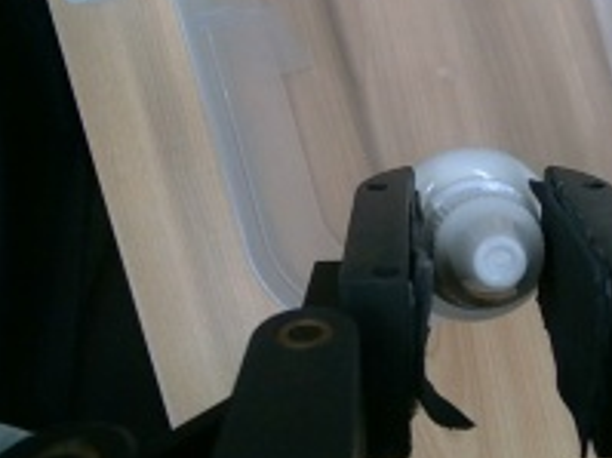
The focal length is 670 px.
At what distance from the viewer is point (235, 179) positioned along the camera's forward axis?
7.89 inches

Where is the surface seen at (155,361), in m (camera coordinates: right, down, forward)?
(-0.063, 0.056, 0.310)

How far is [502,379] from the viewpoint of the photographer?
0.936 ft

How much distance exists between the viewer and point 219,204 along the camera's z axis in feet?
0.981

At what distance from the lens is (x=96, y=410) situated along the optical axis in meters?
0.385

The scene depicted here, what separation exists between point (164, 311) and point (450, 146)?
143 millimetres

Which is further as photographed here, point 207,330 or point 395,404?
point 207,330

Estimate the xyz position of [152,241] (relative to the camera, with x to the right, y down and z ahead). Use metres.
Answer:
(-0.064, 0.005, 0.305)

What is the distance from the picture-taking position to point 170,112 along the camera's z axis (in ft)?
0.981

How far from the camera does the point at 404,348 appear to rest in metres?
0.078

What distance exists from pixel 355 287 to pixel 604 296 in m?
0.028

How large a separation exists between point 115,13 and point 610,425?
278 millimetres

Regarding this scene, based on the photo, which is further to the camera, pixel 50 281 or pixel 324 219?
pixel 50 281

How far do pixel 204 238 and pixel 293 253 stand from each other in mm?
39

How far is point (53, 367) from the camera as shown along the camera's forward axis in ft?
1.220

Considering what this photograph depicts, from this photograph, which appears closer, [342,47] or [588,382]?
[588,382]

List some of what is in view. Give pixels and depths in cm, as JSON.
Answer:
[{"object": "small white bottle", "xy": [475, 225], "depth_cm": 9.2}]

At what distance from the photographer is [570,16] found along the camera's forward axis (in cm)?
26.6
